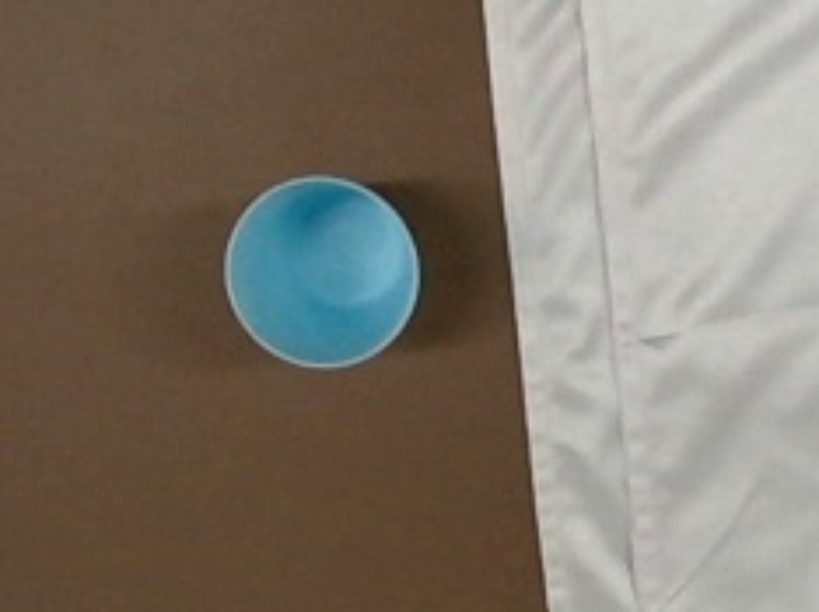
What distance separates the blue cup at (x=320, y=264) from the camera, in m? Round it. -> ~0.61 metres.
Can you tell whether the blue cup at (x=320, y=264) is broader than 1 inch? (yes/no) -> Yes.
